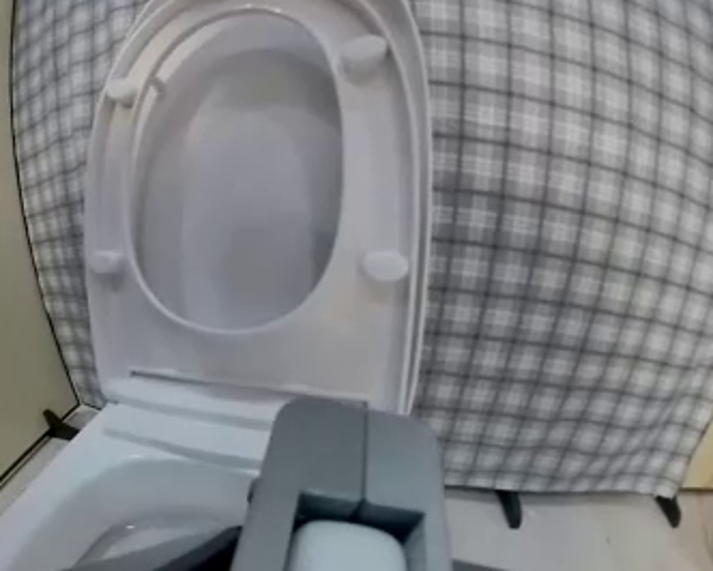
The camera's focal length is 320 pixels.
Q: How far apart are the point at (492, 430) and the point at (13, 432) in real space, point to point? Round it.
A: 132 centimetres
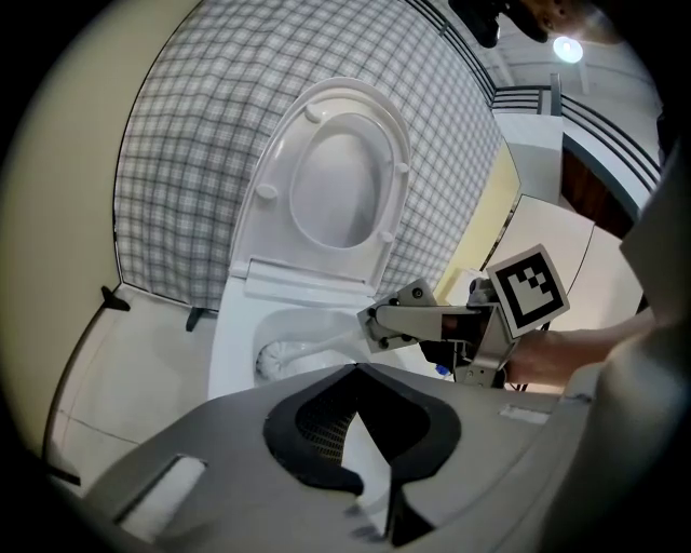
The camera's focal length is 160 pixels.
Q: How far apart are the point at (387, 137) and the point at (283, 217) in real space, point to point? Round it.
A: 31 centimetres
